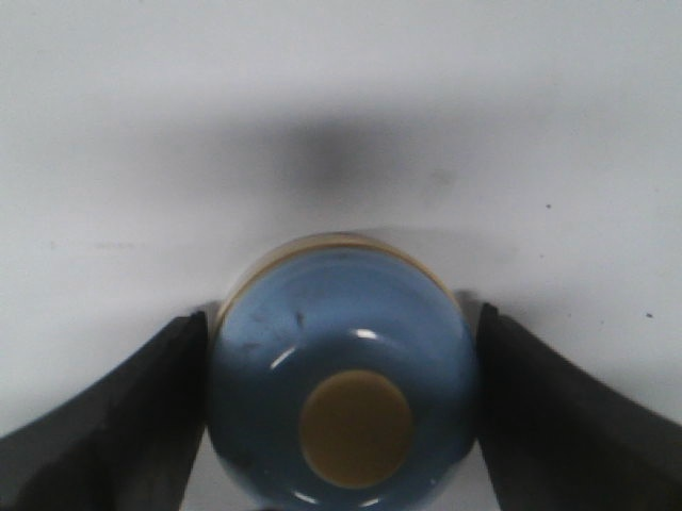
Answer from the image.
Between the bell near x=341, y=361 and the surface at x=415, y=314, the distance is 1.7 centimetres.
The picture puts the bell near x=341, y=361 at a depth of 9.5 centimetres.
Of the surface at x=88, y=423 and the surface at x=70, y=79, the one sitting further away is the surface at x=70, y=79.
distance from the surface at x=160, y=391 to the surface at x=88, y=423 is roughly 1.7 centimetres
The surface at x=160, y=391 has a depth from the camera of 9.0 centimetres.
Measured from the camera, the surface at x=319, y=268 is 10.5 centimetres away.
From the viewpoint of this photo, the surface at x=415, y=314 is 10.1 centimetres away.
